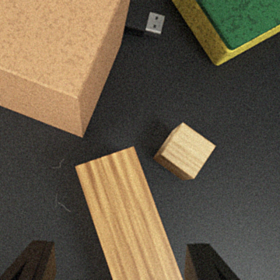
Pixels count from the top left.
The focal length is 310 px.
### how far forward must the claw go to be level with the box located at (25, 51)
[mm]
48

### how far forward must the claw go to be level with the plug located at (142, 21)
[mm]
149

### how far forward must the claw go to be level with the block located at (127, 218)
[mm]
59

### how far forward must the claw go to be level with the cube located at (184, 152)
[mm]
93

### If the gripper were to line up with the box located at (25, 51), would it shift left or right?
left

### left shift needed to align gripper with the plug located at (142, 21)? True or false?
False.

